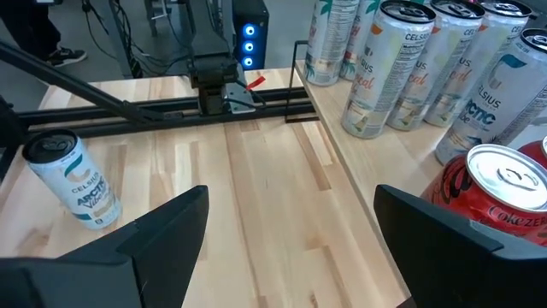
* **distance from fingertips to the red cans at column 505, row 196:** 6 inches
